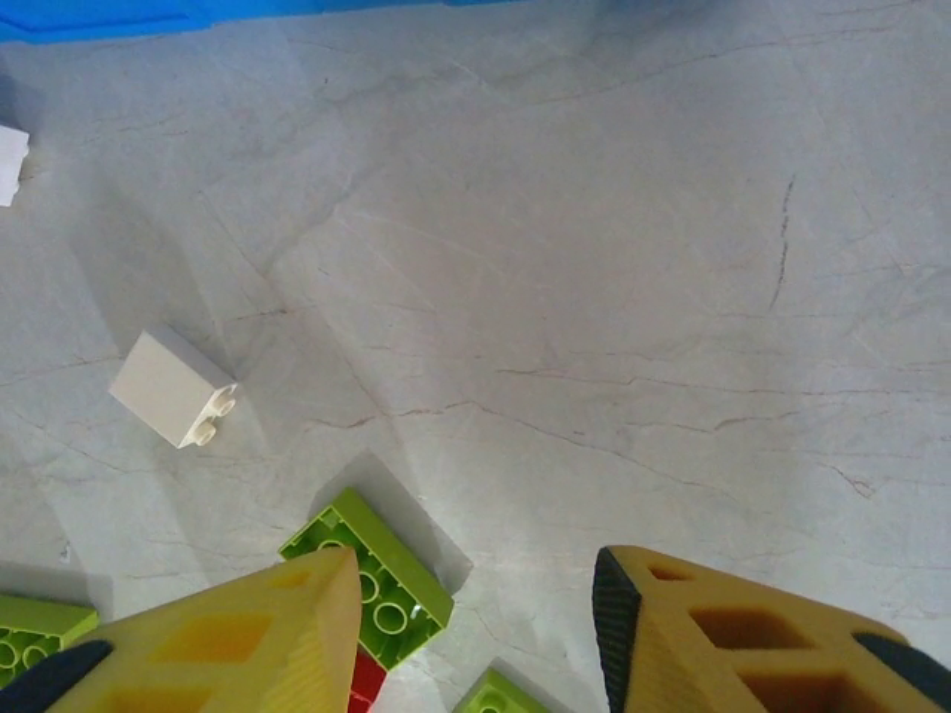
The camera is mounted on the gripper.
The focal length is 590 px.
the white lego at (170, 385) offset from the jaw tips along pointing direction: 13 centimetres
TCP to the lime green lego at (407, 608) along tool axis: 9 centimetres
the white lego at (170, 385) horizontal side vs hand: left
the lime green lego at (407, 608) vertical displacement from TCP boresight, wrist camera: down by 11 centimetres
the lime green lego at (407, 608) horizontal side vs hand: left
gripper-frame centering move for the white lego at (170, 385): left by 12 centimetres; down by 4 centimetres
